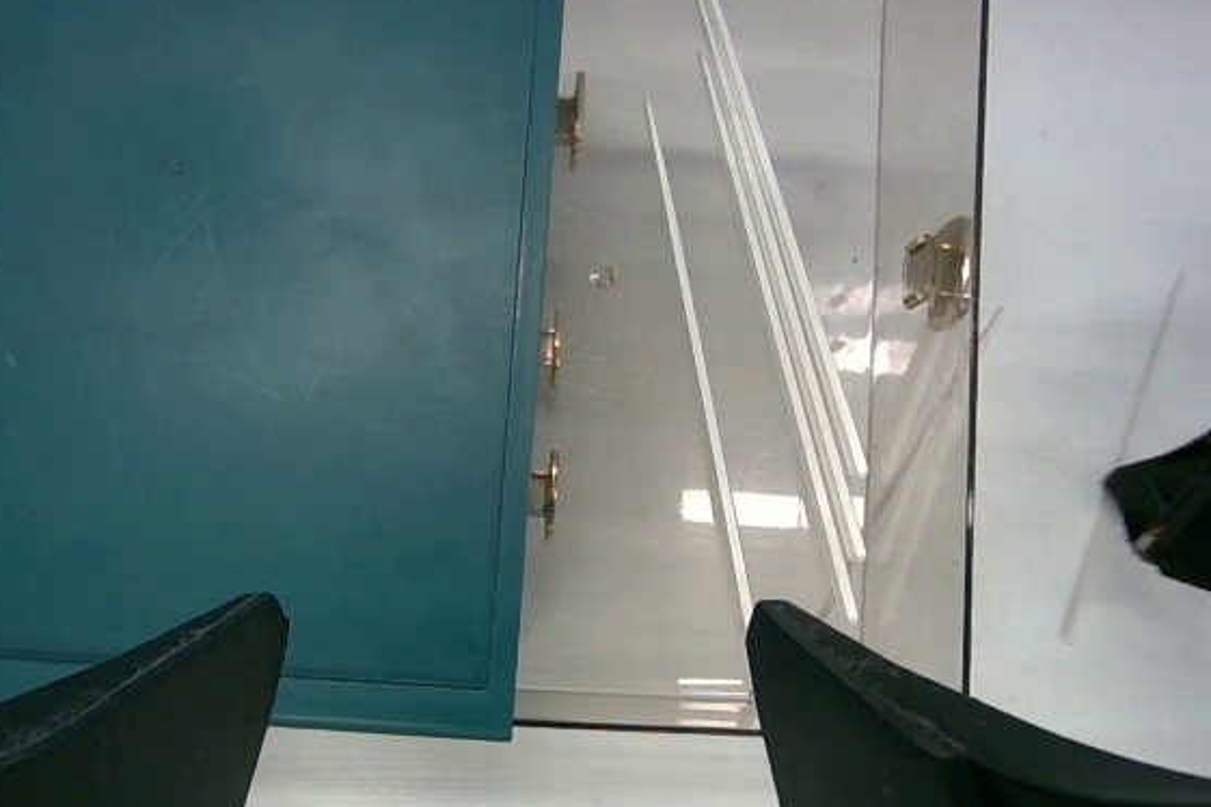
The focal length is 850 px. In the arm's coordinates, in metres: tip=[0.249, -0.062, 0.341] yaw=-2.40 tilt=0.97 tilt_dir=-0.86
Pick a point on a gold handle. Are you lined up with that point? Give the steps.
Gold handle: pixel (937, 270)
Going straight down, the gripper lands at: (509, 606)
Gap right in the picture ≈ 0.202 m
Gap up in the picture ≈ 0.157 m
Picture right, in the arm's axes = (cos(yaw), sin(yaw)) = (cos(-2.40), sin(-2.40)) = (-0.737, -0.675)
Picture up, in the arm's axes = (-sin(yaw), cos(yaw)) = (0.675, -0.737)
Move = gap right × picture right + gap up × picture up = 0.202 × (-0.737, -0.675) + 0.157 × (0.675, -0.737) = (-0.043, -0.252) m
Goal = tip + move = (0.249, -0.062) + (-0.043, -0.252) = (0.206, -0.314) m
Distance to move = √((-0.043)² + (-0.252)²) = 0.256 m
Lined up (within 0.02 m)? 0.256 ≥ 0.02, so no
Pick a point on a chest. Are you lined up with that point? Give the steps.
Chest: pixel (191, 311)
Going straight down, the gripper lands at: (509, 606)
Gap right in the picture ≈ -0.097 m
Gap up in the picture ≈ 0.086 m
Picture right, in the arm's axes = (cos(yaw), sin(yaw)) = (cos(-2.40), sin(-2.40)) = (-0.737, -0.675)
Picture up, in the arm's axes = (-sin(yaw), cos(yaw)) = (0.675, -0.737)
Move = gap right × picture right + gap up × picture up = -0.097 × (-0.737, -0.675) + 0.086 × (0.675, -0.737) = (0.130, 0.002) m
Goal = tip + move = (0.249, -0.062) + (0.130, 0.002) = (0.379, -0.060) m
Distance to move = √(0.130² + 0.002²) = 0.130 m
Lined up (within 0.02 m)? 0.130 ≥ 0.02, so no
